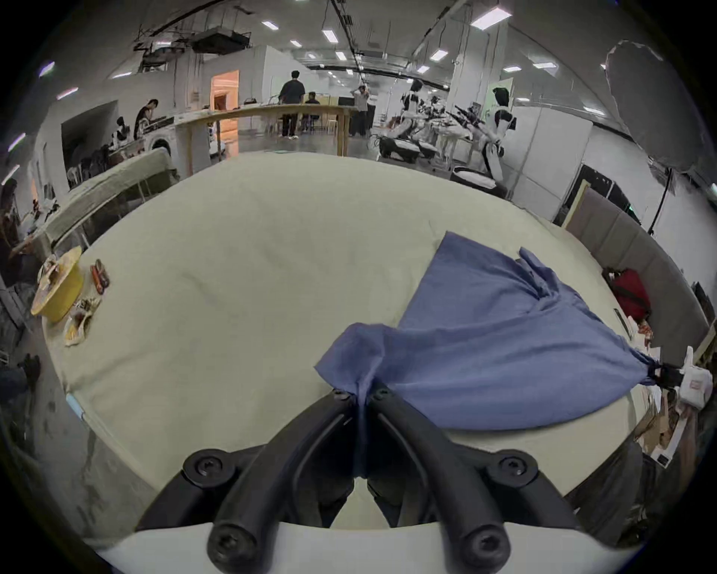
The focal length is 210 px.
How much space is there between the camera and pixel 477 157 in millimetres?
3349

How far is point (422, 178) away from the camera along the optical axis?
2.607ft

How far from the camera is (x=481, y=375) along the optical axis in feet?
0.54

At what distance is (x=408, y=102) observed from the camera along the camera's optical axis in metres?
2.48

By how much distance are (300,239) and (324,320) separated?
0.550 feet

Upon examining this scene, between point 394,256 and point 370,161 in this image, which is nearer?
point 394,256

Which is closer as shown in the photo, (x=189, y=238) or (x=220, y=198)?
(x=189, y=238)

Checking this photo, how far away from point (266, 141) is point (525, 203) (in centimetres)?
558.5

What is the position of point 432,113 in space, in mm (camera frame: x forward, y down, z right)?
(2660, -2954, 1241)

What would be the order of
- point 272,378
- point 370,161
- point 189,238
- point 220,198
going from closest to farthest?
point 272,378, point 189,238, point 220,198, point 370,161

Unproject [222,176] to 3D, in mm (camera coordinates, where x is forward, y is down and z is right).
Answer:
(590, -396, -485)

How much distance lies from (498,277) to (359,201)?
0.35 m

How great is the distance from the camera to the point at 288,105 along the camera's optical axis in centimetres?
121.0

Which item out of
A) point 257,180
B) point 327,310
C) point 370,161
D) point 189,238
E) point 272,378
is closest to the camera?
point 272,378

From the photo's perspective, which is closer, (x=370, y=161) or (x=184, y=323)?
(x=184, y=323)

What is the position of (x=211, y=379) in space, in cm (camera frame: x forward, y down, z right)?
(16.0, 8.8, -14.0)

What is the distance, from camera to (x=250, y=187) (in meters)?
0.51

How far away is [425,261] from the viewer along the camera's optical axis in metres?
0.34

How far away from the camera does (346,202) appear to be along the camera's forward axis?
46.8 centimetres

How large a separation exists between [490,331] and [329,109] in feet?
5.89

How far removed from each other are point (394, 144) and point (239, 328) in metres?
3.75

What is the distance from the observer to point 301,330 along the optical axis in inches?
8.52

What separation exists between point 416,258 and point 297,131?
6.57 m
